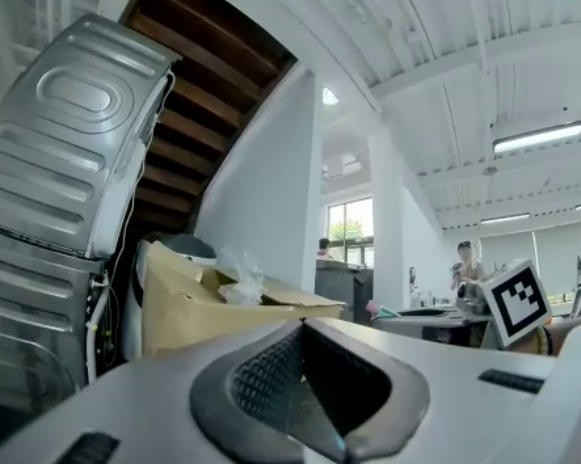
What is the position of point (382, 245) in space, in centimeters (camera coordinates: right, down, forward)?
(74.7, 11.6, 152.4)

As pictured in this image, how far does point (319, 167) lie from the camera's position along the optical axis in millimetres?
1123

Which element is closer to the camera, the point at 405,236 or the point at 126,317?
the point at 126,317

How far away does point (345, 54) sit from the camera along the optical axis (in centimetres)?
118.6

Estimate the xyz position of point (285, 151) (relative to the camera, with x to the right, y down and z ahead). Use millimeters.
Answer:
(-37, -547, 1280)

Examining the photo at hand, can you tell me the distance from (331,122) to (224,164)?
1.37m

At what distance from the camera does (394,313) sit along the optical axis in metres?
0.22

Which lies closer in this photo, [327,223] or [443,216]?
[327,223]

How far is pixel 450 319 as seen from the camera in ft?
0.55

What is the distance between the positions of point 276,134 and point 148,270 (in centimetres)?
129.3

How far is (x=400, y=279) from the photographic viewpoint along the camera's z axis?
135.4 cm

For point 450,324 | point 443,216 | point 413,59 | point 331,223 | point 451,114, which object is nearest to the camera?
point 450,324

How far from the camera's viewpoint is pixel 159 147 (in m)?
1.46

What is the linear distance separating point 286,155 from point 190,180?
1170mm

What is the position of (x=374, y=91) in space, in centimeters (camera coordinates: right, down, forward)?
(77.4, -130.9, 151.0)

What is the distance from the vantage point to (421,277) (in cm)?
491.0

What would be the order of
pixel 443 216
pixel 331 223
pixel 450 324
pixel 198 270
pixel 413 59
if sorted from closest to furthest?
pixel 450 324 → pixel 198 270 → pixel 413 59 → pixel 331 223 → pixel 443 216

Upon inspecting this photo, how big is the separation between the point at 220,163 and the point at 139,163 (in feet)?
3.95

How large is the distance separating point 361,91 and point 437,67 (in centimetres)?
69.4

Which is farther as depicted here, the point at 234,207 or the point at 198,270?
the point at 234,207

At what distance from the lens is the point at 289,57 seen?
127.4 cm

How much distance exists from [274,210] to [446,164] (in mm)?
2943

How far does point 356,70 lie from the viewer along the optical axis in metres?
1.28
